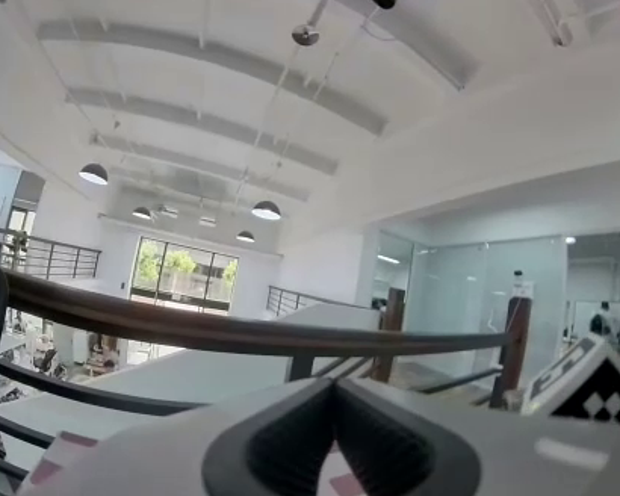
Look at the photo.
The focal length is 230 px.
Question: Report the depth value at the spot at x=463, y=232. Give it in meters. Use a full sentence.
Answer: In camera coordinates, the spot at x=463, y=232 has a depth of 3.568 m.

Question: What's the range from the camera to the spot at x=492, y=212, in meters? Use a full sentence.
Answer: From the lens, the spot at x=492, y=212 is about 3.135 m away.

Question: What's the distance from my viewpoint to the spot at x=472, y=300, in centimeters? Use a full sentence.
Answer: Along the camera's viewing axis, the spot at x=472, y=300 is 320.4 cm out.

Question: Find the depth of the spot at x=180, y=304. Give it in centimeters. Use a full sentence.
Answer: The spot at x=180, y=304 appears at a camera distance of 542.6 cm.

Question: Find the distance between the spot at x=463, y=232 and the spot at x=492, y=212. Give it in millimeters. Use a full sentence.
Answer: The estimated distance from the spot at x=492, y=212 to the spot at x=463, y=232 is 609 mm.

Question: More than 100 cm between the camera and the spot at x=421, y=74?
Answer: Yes.

